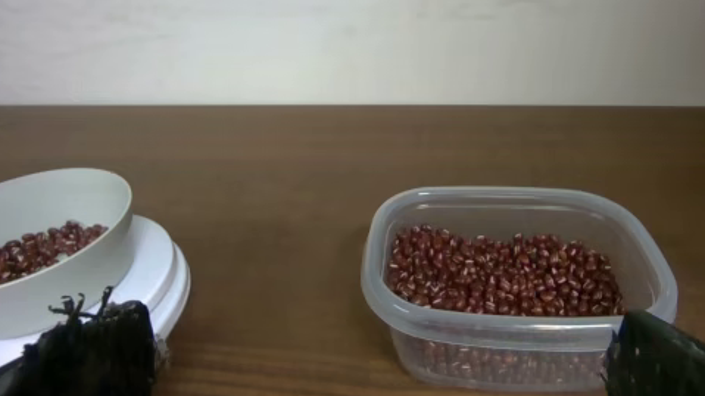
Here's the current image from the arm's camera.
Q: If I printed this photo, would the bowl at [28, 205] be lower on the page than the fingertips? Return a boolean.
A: False.
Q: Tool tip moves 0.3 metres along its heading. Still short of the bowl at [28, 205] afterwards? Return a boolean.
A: False
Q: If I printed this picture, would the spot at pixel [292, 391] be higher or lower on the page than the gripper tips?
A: In the picture, the spot at pixel [292, 391] appears lower than the gripper tips.
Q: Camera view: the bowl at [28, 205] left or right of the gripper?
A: I'd say left.
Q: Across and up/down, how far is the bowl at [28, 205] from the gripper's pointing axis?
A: Go 0.248 metres left and 0.094 metres down.
